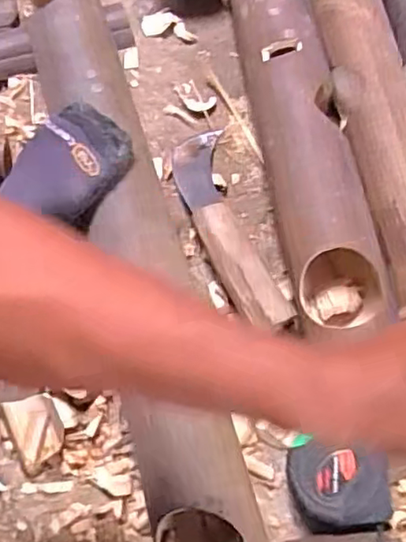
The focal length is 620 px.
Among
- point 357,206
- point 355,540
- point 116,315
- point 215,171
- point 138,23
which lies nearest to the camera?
point 116,315

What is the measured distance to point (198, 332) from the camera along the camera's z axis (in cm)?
27.2

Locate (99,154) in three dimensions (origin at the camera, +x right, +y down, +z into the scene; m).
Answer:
(-0.083, -0.095, 0.485)

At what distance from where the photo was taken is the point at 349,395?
0.265m

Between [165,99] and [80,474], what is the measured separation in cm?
37.1

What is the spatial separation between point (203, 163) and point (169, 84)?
4.18 inches

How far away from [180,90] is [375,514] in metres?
0.426

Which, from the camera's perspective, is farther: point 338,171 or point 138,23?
point 138,23

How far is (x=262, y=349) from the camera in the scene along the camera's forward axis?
0.271 meters

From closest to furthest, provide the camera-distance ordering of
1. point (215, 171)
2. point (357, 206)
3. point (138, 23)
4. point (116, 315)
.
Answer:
point (116, 315)
point (357, 206)
point (215, 171)
point (138, 23)

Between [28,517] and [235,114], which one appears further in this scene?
[235,114]

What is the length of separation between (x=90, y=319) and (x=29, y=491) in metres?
0.316

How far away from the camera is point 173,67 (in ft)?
2.124

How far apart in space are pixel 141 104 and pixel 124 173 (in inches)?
6.78

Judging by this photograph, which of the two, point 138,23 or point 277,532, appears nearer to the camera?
point 277,532

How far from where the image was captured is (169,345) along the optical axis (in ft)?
0.893

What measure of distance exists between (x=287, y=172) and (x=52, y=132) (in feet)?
0.703

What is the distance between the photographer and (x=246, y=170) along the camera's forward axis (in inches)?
24.44

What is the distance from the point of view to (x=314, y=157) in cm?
55.8

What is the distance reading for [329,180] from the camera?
557 millimetres

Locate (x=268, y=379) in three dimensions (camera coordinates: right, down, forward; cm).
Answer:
(2.7, 4.4, 27.1)

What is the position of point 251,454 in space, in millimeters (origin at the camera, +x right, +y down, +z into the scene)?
(40, 152, 545)

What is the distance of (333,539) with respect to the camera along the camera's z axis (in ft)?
1.659
